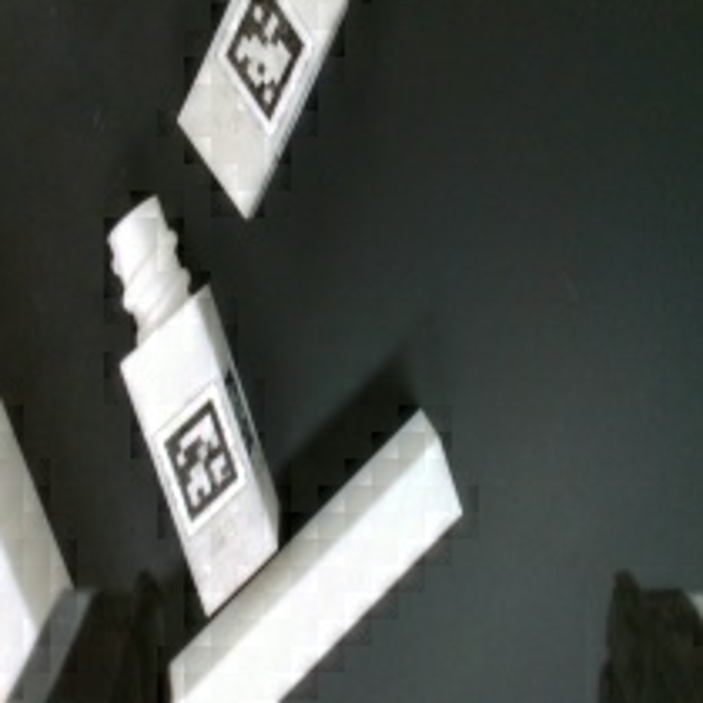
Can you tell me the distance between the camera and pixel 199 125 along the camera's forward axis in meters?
0.19

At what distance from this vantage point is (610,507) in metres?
0.25

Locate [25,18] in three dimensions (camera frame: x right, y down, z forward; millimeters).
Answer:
(-127, -73, 205)

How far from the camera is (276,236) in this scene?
22.2 cm

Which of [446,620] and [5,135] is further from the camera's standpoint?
[446,620]

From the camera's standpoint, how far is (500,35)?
0.23m

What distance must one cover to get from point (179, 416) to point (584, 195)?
0.18 meters

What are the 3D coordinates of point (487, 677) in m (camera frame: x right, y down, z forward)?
(0.063, 0.086, 0.248)

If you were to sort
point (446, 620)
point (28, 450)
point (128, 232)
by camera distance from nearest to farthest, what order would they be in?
point (128, 232) < point (28, 450) < point (446, 620)

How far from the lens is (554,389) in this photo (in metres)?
0.24

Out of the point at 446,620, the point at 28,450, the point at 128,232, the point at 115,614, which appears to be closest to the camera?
the point at 115,614

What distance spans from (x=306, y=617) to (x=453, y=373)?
8.7 centimetres

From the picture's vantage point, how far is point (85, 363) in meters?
0.22

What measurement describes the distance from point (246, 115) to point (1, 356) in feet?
0.38

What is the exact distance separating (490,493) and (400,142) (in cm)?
9.8

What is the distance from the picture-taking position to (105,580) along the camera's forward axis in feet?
0.74

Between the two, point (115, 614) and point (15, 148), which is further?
point (15, 148)

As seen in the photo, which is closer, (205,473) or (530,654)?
(205,473)

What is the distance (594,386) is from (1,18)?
263mm

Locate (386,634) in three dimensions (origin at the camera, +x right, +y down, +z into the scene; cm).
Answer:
(1.6, 7.3, 24.2)

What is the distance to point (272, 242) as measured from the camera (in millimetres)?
222

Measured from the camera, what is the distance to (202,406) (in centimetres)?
19.8

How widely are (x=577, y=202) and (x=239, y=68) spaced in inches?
5.86
